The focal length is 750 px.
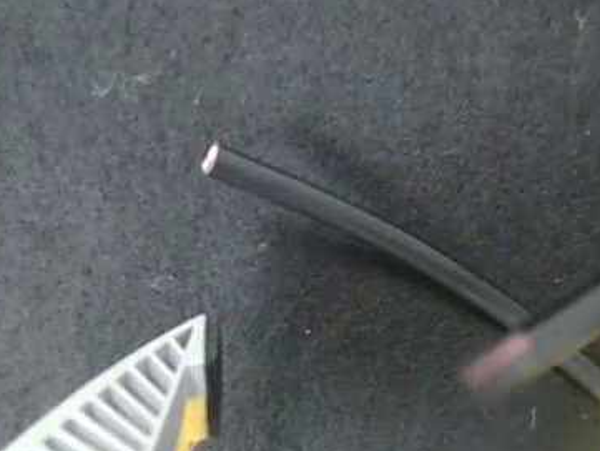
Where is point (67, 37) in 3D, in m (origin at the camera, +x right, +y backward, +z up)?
(-0.042, -0.135, 0.034)

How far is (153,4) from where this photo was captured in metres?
0.14

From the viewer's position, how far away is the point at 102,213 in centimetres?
13.9

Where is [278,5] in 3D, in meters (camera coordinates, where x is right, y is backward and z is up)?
(-0.004, -0.136, 0.039)

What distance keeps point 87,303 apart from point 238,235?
3.1cm

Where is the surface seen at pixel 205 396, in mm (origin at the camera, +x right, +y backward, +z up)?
(-14, -110, -25)

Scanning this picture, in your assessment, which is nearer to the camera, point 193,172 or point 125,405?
point 125,405

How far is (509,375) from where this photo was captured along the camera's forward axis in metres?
0.14

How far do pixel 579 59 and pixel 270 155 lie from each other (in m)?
0.06

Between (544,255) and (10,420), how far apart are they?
4.13 inches

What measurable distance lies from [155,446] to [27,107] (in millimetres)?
72

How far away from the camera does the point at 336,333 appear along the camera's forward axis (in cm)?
14.3

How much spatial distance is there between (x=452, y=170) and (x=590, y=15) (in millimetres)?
36

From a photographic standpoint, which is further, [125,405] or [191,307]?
[191,307]

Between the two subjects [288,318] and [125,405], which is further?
[288,318]

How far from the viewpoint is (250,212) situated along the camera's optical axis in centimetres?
14.0

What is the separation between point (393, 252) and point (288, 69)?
1.52 inches

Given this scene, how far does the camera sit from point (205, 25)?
0.446ft

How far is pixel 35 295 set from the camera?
140 millimetres

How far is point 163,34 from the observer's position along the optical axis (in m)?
0.14

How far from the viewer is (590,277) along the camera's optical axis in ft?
0.47
